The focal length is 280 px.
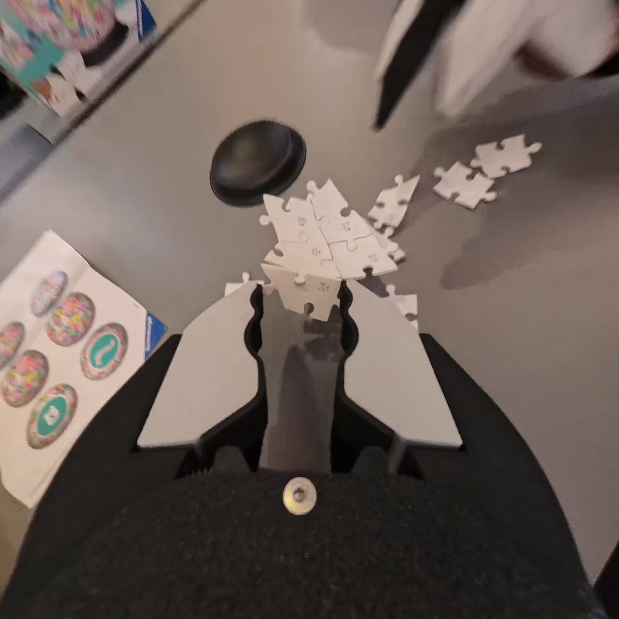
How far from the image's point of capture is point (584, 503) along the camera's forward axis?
12.4 cm

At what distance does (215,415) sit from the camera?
0.067m

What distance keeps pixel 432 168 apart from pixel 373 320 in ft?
0.515

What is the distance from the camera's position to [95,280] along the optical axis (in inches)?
9.33

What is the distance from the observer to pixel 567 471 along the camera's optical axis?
129mm

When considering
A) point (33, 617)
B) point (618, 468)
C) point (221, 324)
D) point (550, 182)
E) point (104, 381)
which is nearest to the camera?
point (33, 617)

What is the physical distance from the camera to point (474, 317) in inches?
6.26

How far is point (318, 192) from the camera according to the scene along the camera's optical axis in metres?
0.164

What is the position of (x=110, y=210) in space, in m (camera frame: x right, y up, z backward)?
(-0.201, 0.099, -0.271)

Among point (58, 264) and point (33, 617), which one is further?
point (58, 264)

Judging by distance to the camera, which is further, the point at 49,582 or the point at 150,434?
the point at 150,434

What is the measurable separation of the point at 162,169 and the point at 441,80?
0.875ft

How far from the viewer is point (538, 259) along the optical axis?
161mm

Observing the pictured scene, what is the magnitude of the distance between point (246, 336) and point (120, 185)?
0.963 ft

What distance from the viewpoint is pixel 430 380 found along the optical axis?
0.252 feet

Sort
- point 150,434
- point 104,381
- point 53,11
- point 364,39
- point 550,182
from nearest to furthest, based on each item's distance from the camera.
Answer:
point 150,434 < point 550,182 < point 104,381 < point 364,39 < point 53,11

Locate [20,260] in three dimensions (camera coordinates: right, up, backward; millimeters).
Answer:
(-305, 51, -282)

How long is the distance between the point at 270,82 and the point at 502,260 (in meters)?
0.275

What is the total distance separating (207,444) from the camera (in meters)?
0.062

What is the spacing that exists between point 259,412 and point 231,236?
0.181 m

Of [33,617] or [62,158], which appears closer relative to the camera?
[33,617]

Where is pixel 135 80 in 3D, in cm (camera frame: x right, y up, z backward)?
(-22.4, 29.2, -34.3)

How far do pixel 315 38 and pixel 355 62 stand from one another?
0.223ft
